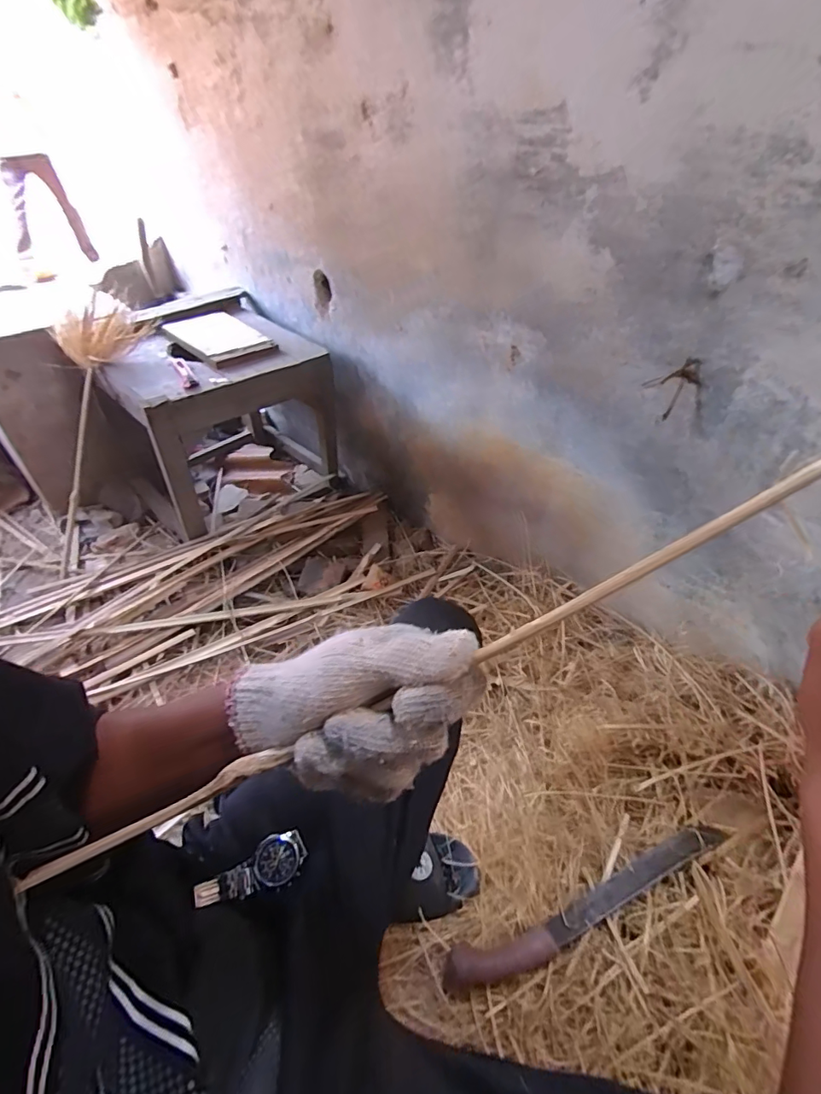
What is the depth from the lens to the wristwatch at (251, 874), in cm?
40.9
